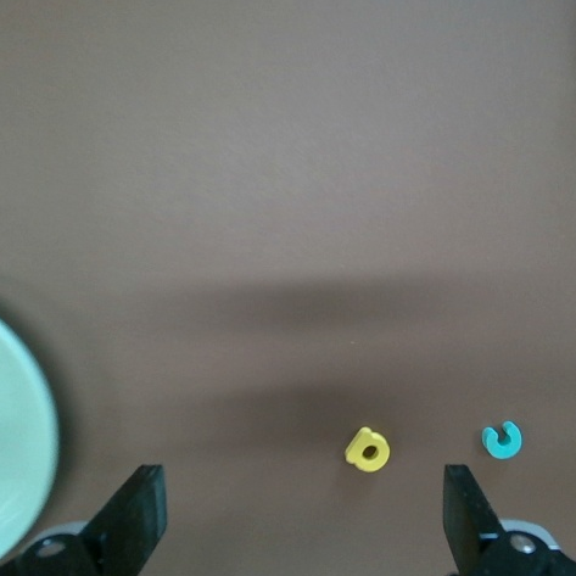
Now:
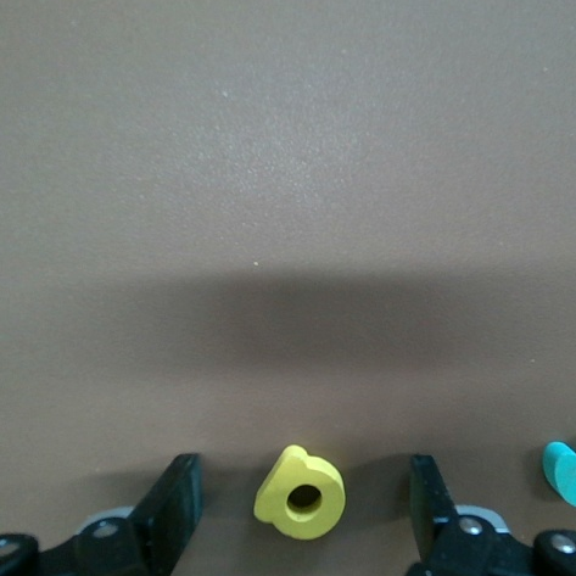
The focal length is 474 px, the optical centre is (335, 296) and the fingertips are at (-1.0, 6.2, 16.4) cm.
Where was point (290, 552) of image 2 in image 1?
[360, 478]
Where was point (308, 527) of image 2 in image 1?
[371, 466]
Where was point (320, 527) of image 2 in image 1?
[377, 465]
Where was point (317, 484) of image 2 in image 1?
[376, 445]
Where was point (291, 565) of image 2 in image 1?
[362, 483]
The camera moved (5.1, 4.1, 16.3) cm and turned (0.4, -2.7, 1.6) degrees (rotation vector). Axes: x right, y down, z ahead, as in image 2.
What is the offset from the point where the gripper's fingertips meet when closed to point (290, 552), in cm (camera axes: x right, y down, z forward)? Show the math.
Match in image 1: (360, 478)
Lens distortion: small
With the camera's turn undone = (360, 478) rotated by (-0.4, 2.7, -1.6) degrees = (388, 481)
Disparity in x = 388 - 290 = 98 px
Pixels from centre = 388 - 335 = 53 px
Depth = (focal length * move right - pixels from centre * move ahead) / disparity = (474 * 5.1 - 53 * 16.3) / 98 = (2417.4 - 863.9) / 98 = 1553.5 / 98 = 15.9 cm
Right of the camera = (x - centre x) * depth / focal length = (290 - 335) * 15.9 / 474 = -1.5 cm
Down from the camera = (y - centre y) * depth / focal length = (552 - 296) * 15.9 / 474 = 8.6 cm
From the fingertips = (right, down, depth) - fingertips = (-1.5, 8.6, 15.9) - (-1.0, 6.2, 16.4) = (-0.5, 2.4, -0.5) cm
Between the fingers? no
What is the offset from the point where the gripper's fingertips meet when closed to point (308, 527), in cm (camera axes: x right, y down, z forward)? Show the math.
Match in image 1: (371, 466)
Lens distortion: small
With the camera's turn undone = (371, 466) rotated by (-0.4, 2.7, -1.6) degrees = (399, 469)
Disparity in x = 399 - 308 = 91 px
Pixels from centre = 399 - 335 = 64 px
Depth = (focal length * move right - pixels from centre * move ahead) / disparity = (474 * 5.1 - 64 * 16.3) / 91 = (2417.4 - 1043.2) / 91 = 1374.2 / 91 = 15.1 cm
Right of the camera = (x - centre x) * depth / focal length = (308 - 335) * 15.1 / 474 = -0.9 cm
Down from the camera = (y - centre y) * depth / focal length = (527 - 296) * 15.1 / 474 = 7.4 cm
From the fingertips = (right, down, depth) - fingertips = (-0.9, 7.4, 15.1) - (-1.0, 6.2, 16.4) = (0.1, 1.2, -1.3) cm
Between the fingers? maybe
